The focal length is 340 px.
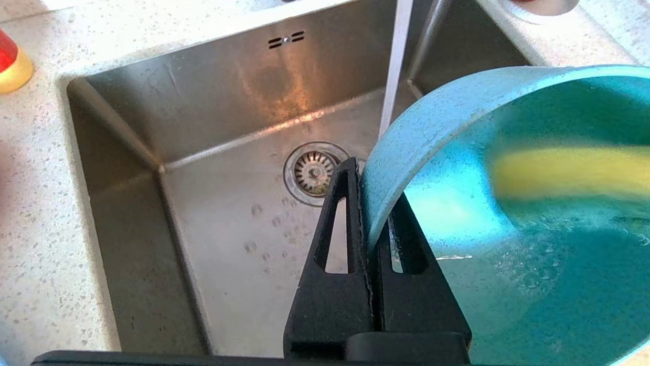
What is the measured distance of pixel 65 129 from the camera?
0.338 meters

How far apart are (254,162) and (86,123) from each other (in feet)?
0.801

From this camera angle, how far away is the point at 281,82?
51.7 cm

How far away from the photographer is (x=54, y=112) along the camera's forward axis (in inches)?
13.52

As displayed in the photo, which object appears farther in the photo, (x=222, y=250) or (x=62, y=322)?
(x=222, y=250)

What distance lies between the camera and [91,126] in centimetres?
39.0

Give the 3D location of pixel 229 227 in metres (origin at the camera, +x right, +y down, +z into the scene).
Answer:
(-0.147, 0.067, 0.526)

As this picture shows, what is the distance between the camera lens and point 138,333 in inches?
12.06

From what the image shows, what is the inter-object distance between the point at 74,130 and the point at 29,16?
158 mm

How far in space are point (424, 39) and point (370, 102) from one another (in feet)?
0.449

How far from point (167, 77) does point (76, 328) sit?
0.293m

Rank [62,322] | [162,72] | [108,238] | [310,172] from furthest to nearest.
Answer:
[310,172] > [162,72] > [108,238] > [62,322]

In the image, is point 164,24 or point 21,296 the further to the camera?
point 164,24

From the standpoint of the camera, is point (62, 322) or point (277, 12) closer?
point (62, 322)

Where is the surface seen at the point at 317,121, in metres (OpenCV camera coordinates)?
(-0.015, -0.109, 0.609)

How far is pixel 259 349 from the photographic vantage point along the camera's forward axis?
17.99 inches

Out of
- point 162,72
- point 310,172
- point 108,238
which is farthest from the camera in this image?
point 310,172

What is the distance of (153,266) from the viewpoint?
401mm

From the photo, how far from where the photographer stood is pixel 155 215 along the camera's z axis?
482 millimetres

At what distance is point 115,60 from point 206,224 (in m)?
0.252

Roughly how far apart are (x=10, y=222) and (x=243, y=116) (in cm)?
32.0

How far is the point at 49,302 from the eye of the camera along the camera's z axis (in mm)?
268

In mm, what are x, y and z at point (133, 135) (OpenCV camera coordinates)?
(-268, -67, 480)
